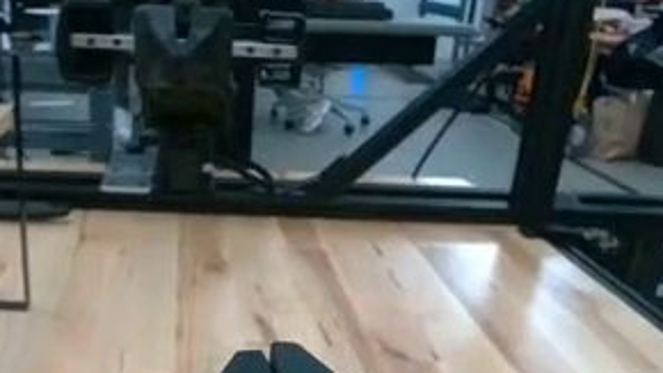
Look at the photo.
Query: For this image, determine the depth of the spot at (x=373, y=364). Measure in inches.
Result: 20
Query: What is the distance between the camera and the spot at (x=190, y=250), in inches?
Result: 26
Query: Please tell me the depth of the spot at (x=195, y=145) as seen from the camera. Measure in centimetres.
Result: 75
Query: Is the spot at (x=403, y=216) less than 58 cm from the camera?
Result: no
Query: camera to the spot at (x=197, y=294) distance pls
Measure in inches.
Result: 23
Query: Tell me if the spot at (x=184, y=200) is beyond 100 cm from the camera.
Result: no
